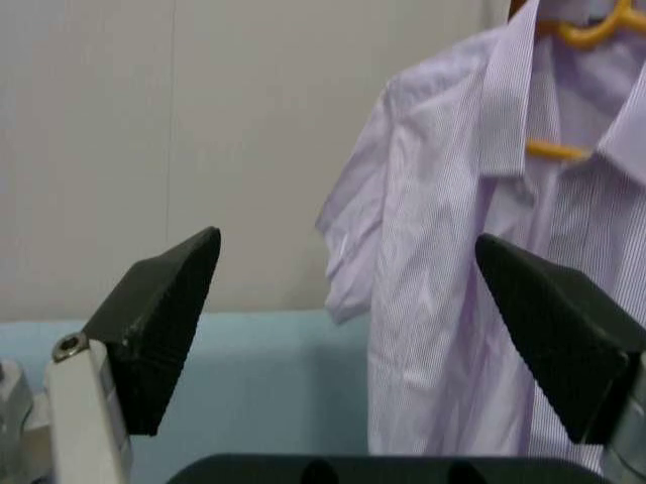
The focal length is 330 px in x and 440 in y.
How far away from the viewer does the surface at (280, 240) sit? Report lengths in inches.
28.4 inches

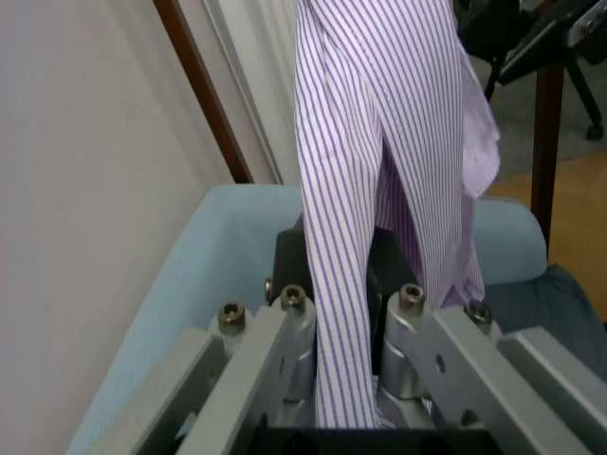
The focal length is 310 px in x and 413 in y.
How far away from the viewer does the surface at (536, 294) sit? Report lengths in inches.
24.4 inches

